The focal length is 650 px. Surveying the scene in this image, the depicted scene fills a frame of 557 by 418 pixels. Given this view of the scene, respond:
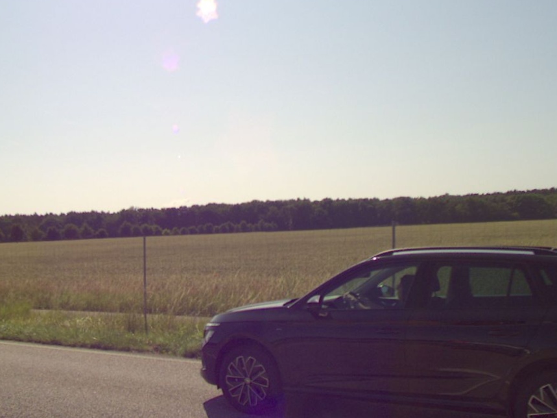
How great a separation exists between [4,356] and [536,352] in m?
9.01

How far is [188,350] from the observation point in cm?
1068

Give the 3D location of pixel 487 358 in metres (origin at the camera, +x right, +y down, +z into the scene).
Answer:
(1.56, 1.11, 5.15)

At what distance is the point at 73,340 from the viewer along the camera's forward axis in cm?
1117

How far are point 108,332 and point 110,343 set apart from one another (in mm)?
650

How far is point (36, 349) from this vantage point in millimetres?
11016

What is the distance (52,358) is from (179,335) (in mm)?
2496

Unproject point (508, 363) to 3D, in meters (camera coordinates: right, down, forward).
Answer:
(1.66, 1.10, 5.00)

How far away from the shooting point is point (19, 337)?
11931mm

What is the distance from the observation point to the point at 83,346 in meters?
10.7

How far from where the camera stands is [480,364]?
521 centimetres

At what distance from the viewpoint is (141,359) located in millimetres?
9988

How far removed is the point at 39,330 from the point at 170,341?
411cm

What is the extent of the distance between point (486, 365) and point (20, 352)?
8750mm

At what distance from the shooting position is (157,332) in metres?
12.4

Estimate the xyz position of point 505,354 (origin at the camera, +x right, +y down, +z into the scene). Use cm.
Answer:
(168, 106, 514)

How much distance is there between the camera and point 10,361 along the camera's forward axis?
1034cm
